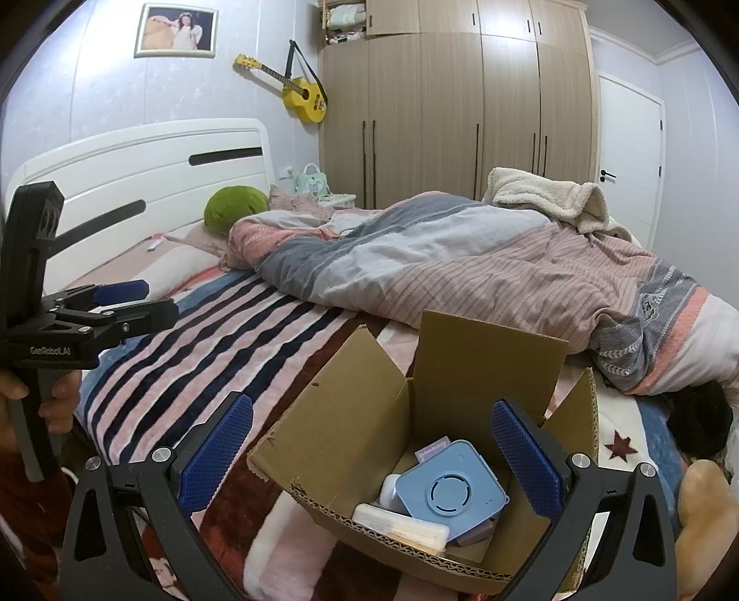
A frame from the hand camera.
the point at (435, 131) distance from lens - 167 centimetres.
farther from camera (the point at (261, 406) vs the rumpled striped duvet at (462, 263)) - The rumpled striped duvet at (462, 263).
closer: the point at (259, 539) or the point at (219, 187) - The point at (259, 539).
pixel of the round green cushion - (235, 205)
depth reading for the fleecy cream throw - 65 centimetres.
